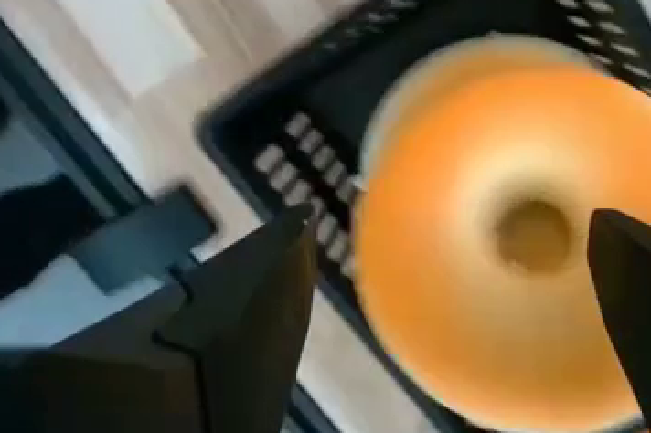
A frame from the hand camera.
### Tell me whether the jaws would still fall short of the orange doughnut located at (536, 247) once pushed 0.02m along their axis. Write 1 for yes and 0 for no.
0

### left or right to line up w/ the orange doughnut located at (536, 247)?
right

